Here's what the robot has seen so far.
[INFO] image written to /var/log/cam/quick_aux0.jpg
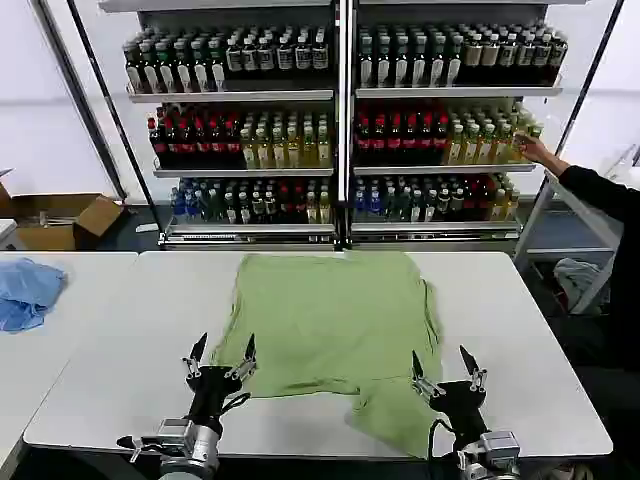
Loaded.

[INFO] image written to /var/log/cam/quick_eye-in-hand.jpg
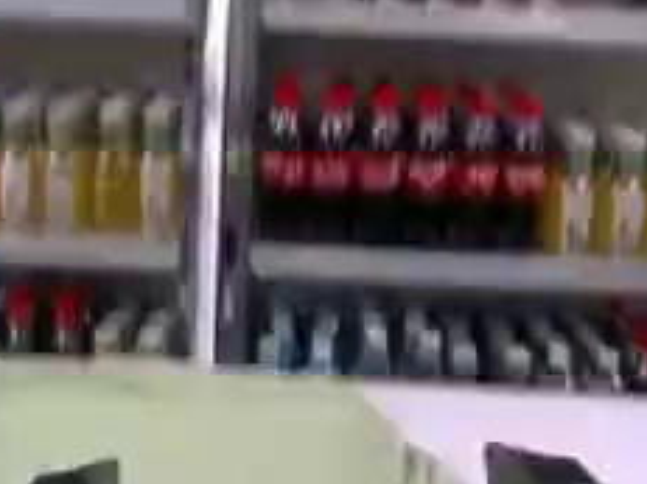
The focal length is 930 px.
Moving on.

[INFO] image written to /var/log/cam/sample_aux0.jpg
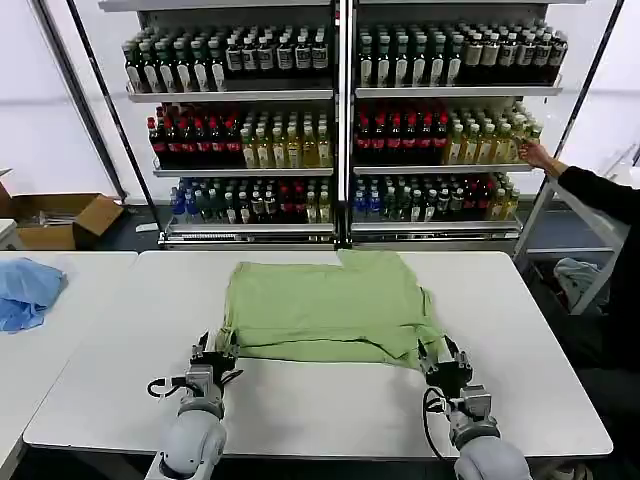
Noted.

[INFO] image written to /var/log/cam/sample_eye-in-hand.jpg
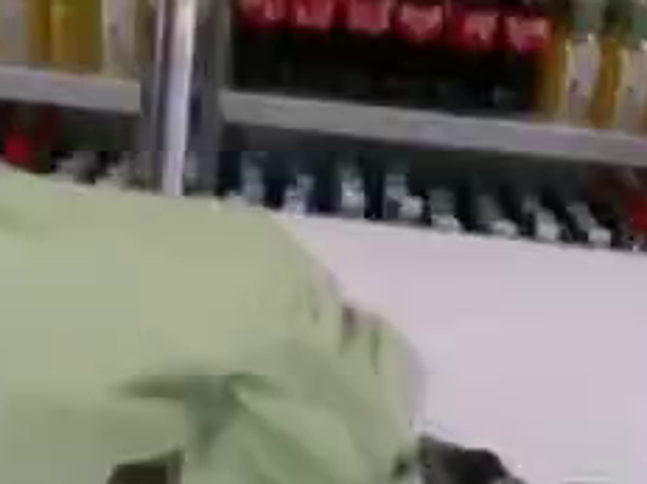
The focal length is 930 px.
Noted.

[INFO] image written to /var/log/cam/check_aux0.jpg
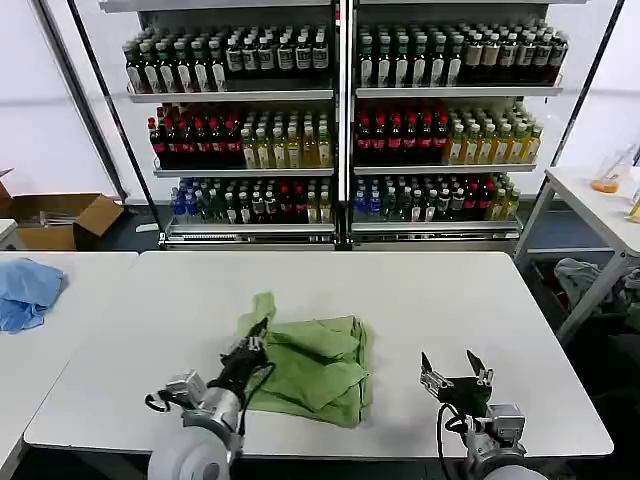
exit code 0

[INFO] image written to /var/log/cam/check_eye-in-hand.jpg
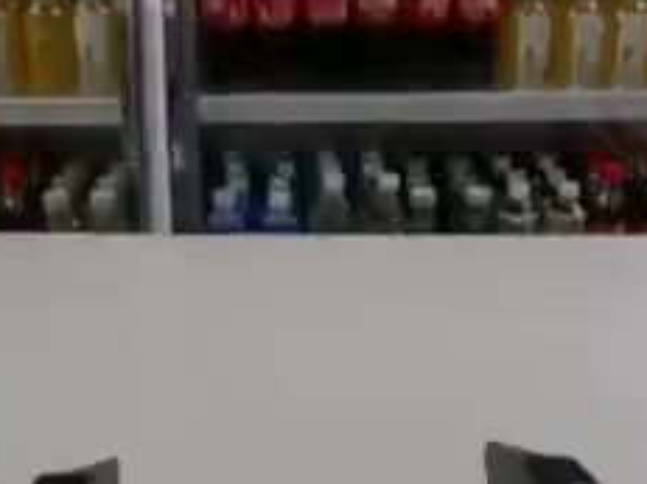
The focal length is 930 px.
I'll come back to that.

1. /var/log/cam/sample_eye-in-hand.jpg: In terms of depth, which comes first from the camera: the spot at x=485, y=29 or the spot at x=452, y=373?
That's the spot at x=452, y=373.
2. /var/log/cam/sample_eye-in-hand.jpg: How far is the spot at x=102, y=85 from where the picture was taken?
Approximately 4.1 ft.
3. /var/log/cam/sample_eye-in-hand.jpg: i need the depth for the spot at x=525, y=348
About 1.4 ft from the camera.
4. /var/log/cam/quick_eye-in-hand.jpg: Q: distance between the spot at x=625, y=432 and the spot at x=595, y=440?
0.1 ft or so.
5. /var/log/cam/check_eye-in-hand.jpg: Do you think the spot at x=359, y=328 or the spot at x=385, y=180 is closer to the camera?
The spot at x=359, y=328, it seems.
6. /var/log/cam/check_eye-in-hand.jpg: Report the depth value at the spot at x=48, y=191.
About 4.7 ft.
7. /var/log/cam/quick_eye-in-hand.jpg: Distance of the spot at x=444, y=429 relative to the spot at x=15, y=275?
Looks like 3.9 ft.
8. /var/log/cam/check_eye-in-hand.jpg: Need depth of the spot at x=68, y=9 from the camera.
Estimated at 4.3 ft.
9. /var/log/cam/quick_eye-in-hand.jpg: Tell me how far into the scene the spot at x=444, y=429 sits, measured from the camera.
The depth is 2.0 ft.
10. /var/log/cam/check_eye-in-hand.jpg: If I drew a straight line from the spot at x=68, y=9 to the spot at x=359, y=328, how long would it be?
About 3.1 ft.
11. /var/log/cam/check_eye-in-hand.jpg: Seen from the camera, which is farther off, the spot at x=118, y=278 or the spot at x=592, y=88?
The spot at x=592, y=88 is further.
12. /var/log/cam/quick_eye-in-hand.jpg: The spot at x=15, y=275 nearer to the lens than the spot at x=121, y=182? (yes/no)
no
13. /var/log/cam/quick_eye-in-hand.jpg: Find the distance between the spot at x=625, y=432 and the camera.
Approximately 2.1 ft.
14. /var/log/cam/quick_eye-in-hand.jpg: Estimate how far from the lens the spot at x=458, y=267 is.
That's 4.6 ft.
